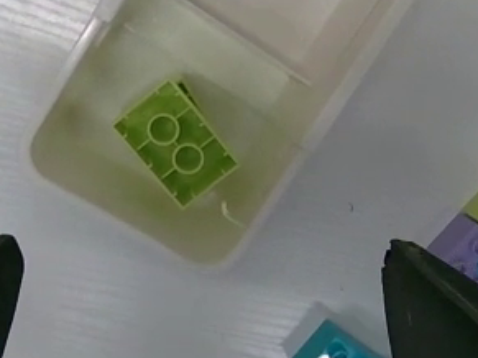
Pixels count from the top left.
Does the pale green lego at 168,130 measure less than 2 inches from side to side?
yes
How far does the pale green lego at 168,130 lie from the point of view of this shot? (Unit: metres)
0.265 metres from the camera.
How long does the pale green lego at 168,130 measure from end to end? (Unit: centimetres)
It measures roughly 4.6 centimetres.
